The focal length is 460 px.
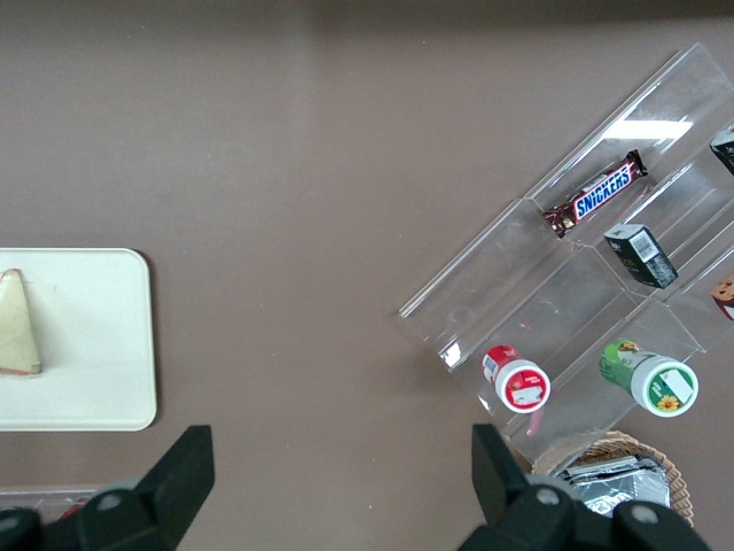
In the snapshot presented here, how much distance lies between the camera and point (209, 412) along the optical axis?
64.6 cm

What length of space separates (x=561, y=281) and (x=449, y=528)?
1.281 ft

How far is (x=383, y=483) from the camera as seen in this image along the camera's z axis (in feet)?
2.144

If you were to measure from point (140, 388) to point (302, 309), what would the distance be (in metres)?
0.255

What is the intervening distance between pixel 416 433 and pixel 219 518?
1.022ft

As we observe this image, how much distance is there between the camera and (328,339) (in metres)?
0.628

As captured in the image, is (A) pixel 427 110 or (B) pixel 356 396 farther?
(B) pixel 356 396

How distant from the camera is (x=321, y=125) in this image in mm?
597

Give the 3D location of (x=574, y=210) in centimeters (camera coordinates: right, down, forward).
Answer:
(23.8, -7.3, 54.5)

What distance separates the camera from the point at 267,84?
0.591 meters

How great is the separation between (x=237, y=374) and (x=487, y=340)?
1.146ft

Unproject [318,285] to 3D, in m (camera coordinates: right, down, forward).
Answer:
(-0.076, 0.018, 0.621)

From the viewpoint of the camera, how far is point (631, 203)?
1.907 feet

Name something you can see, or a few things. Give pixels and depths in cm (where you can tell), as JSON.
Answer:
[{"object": "clear stepped stand", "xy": [539, 299]}, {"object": "wedge", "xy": [20, 325]}, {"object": "tray", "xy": [104, 346], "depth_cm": 63.5}]

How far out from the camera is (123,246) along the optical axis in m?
0.616

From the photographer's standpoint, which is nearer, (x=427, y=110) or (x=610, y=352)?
(x=610, y=352)

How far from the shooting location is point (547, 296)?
0.617 metres

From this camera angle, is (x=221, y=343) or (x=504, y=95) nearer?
(x=504, y=95)
